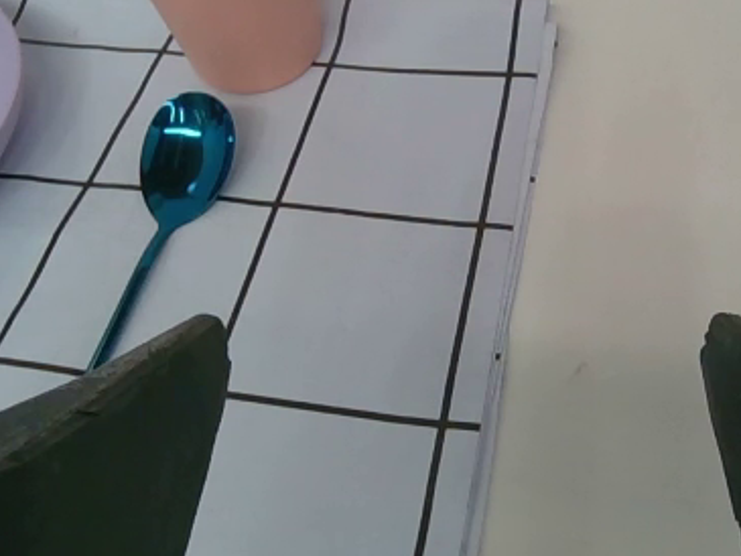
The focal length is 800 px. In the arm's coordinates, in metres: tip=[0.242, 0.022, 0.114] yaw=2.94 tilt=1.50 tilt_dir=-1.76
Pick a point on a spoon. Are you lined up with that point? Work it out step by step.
Spoon: pixel (189, 143)
Where the gripper would land if lowered straight down: (490, 510)
Error right in the image ≈ -0.113 m
Error up in the image ≈ 0.135 m
Image right, in the arm's axes = (cos(yaw), sin(yaw)) = (cos(2.94), sin(2.94)) = (-0.980, 0.200)
Image up, in the arm's axes = (-sin(yaw), cos(yaw)) = (-0.200, -0.980)
Move = error right × image right + error up × image up = -0.113 × (-0.980, 0.200) + 0.135 × (-0.200, -0.980) = (0.084, -0.155) m
New position = tip + move = (0.242, 0.022) + (0.084, -0.155) = (0.326, -0.133) m
Distance to move = √(0.084² + (-0.155)²) = 0.176 m
Lined up (within 0.02 m)? 0.176 ≥ 0.02, so no
